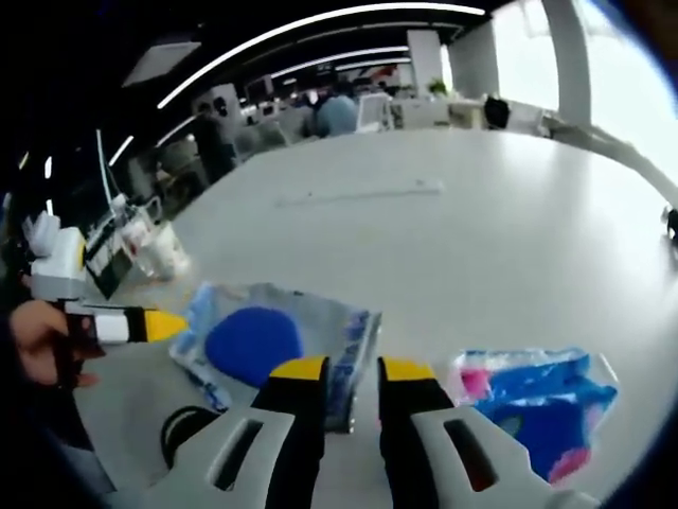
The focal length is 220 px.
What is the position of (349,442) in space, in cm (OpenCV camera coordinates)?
(0.0, 12.3, 11.2)

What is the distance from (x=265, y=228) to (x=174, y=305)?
7.58 inches

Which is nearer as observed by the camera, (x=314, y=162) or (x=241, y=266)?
(x=241, y=266)

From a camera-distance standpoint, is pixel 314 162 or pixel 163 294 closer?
pixel 163 294

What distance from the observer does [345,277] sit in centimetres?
23.1

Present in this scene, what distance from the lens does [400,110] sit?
2.394 metres

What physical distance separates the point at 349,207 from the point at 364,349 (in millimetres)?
240

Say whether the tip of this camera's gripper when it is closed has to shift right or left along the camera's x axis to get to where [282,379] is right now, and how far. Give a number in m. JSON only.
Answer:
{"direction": "left", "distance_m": 0.039}

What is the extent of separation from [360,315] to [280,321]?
0.236ft

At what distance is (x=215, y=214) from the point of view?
0.461 metres

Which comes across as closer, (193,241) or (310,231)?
(310,231)

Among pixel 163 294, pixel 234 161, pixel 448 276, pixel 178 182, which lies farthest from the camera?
pixel 178 182

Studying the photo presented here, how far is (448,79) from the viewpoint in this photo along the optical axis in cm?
351.8

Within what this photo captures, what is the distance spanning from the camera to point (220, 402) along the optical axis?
0.448 ft

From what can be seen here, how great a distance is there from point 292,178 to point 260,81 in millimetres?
3175

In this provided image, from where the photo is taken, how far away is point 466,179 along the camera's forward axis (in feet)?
1.151

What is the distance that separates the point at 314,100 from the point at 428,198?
3278 mm

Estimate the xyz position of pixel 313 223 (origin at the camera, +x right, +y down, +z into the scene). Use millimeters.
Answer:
(-53, -52, 325)

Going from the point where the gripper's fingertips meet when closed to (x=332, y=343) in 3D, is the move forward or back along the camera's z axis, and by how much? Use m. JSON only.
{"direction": "forward", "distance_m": 0.039}

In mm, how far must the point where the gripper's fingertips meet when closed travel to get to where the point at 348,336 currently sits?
41

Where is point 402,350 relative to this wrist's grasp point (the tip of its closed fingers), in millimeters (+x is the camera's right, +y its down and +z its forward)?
(29, 15, 32)

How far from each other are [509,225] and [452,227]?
83mm

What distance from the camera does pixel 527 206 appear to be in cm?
26.3

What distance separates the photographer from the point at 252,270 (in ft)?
0.884

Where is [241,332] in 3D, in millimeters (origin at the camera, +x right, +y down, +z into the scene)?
(-102, 69, 185)

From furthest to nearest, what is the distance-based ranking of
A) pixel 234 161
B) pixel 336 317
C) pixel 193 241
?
pixel 234 161, pixel 193 241, pixel 336 317

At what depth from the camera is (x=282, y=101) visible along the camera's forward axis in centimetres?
264.5
